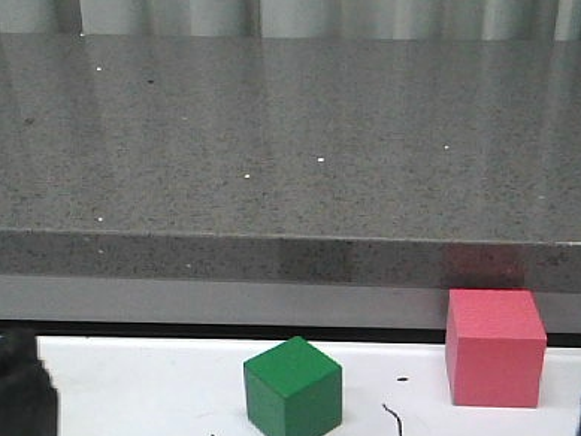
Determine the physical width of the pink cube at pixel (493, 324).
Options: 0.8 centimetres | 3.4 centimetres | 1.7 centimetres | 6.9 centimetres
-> 6.9 centimetres
